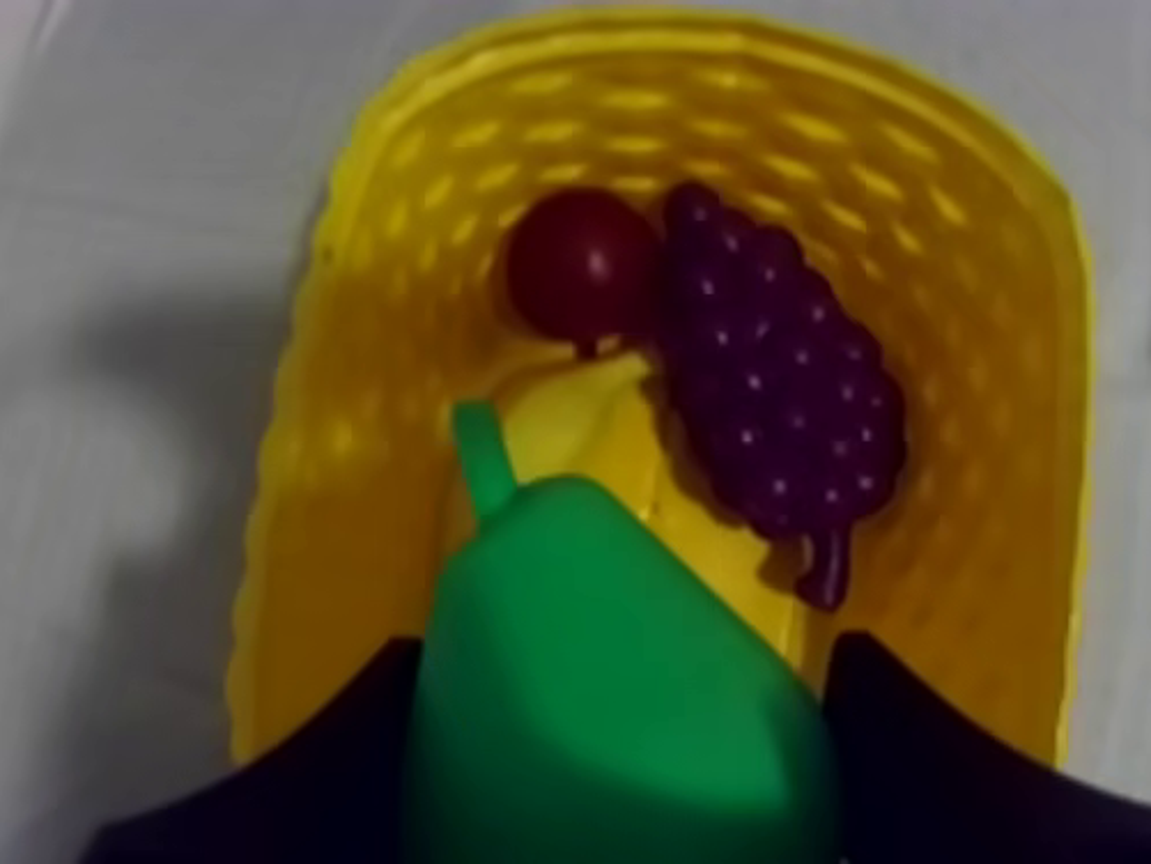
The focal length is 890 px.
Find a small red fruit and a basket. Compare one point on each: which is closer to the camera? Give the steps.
Small red fruit: at (584, 263), depth ≈ 27.4 cm
Basket: at (1030, 299), depth ≈ 21.5 cm
Compare the depths: 21.5 < 27.4
Closer: basket
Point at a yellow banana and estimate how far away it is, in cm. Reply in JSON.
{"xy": [584, 426], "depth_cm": 28.4}
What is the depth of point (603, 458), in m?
0.285
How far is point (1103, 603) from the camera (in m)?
0.289
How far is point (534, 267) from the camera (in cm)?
27.6
